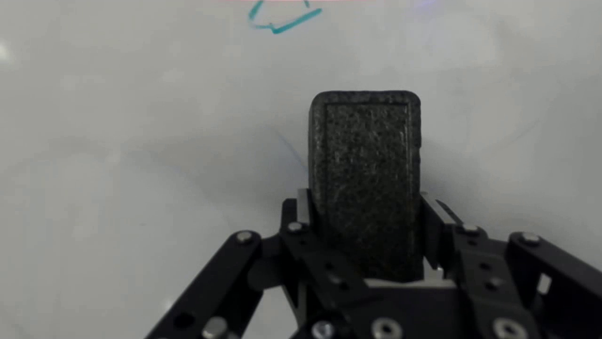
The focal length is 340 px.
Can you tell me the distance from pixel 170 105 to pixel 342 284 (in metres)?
0.174

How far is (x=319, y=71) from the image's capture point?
8.55 inches

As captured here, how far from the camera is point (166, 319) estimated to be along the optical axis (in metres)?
0.082

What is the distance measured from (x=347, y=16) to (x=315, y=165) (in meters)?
0.120

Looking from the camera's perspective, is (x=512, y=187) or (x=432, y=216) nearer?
(x=432, y=216)

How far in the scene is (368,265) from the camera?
145 mm

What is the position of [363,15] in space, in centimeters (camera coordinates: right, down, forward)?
(4.0, -9.9, 21.6)

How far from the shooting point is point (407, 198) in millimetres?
143

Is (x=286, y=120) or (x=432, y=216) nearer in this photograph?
(x=432, y=216)

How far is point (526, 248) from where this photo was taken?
0.117 meters

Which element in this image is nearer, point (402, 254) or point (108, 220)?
point (402, 254)

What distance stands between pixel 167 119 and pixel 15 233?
0.390 ft

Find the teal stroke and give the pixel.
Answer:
(298,21)

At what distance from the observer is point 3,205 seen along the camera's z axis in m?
0.215

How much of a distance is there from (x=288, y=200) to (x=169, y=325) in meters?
0.079

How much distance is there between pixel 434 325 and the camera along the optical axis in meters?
0.086

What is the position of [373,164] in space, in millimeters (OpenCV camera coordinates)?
(30, -3, 143)

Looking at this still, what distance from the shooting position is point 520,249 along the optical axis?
0.118 m
